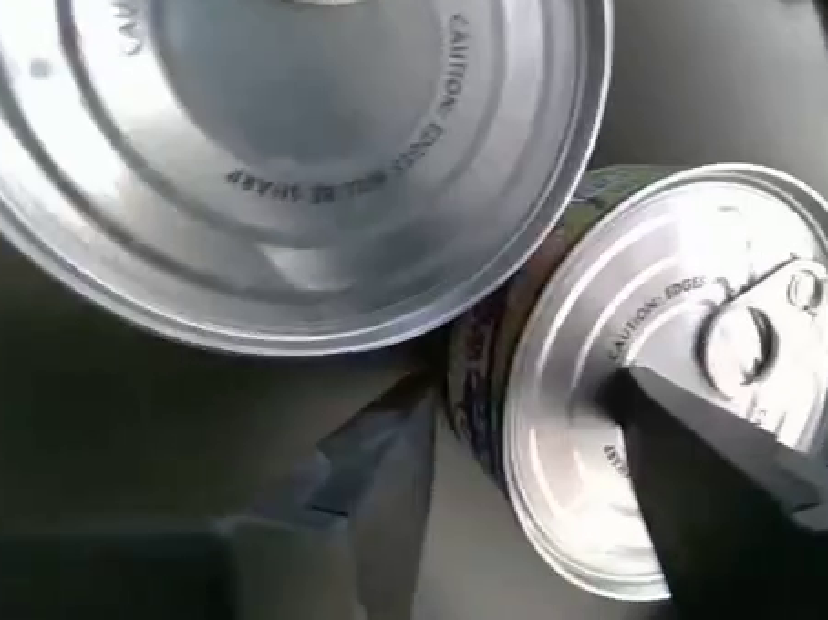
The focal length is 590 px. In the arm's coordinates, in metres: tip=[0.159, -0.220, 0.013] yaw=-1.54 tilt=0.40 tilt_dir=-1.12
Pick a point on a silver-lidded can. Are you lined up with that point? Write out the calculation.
Silver-lidded can: at (693, 276)
Spot straight below the gripper: (536, 395)
Offset right in the picture ≈ 0.031 m
Offset up in the picture ≈ 0.021 m
Picture right, in the arm's axes = (cos(yaw), sin(yaw)) = (cos(-1.54), sin(-1.54)) = (0.031, -1.000)
Picture up, in the arm's axes = (-sin(yaw), cos(yaw)) = (1.000, 0.031)
Move = offset right × picture right + offset up × picture up = 0.031 × (0.031, -1.000) + 0.021 × (1.000, 0.031) = (0.022, -0.030) m
Target = tip + move = (0.159, -0.220) + (0.022, -0.030) = (0.181, -0.250) m
Distance to move = √(0.022² + (-0.030)²) = 0.037 m
Lined up (within 0.02 m)? 0.037 ≥ 0.02, so no
